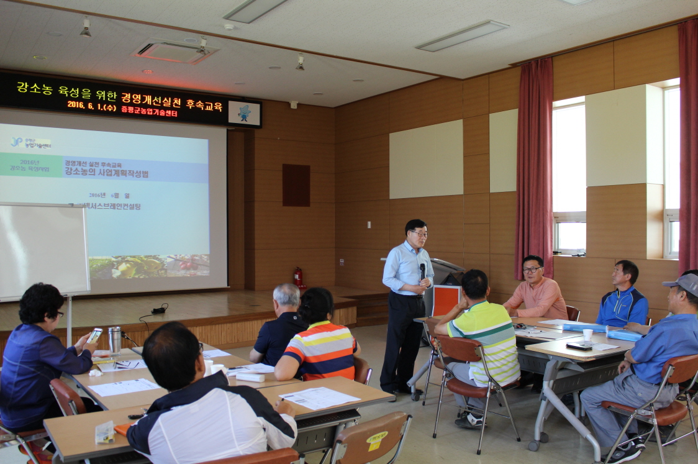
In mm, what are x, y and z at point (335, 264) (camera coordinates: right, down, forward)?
(-263, 619, 10148)

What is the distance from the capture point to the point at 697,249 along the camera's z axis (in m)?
5.14

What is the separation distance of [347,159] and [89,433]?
813 centimetres

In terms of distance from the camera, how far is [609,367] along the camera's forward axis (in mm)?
4012

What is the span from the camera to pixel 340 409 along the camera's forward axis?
233 cm

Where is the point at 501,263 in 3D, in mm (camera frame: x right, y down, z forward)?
(2008, 417, 7105)

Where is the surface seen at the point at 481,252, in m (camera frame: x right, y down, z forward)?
(1.81, 0.28, 7.36)

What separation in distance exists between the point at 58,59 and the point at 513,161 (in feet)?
19.9

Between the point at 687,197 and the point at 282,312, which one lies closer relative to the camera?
the point at 282,312

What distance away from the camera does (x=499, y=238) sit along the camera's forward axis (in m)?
7.15

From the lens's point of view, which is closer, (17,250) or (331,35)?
(17,250)

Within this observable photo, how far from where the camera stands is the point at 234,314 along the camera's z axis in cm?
686

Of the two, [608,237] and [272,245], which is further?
[272,245]

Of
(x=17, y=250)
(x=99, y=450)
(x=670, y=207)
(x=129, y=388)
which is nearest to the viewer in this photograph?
(x=99, y=450)

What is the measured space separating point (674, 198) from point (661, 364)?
3.26 meters

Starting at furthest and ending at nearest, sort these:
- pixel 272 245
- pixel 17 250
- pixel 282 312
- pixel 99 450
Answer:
pixel 272 245 > pixel 17 250 > pixel 282 312 > pixel 99 450

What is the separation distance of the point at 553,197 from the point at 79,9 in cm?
563

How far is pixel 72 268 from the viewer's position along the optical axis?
4832 millimetres

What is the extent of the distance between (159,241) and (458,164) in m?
4.80

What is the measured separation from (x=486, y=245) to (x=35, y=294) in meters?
5.65

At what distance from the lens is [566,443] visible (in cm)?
368

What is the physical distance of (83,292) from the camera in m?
4.89

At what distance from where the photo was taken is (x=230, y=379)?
279cm
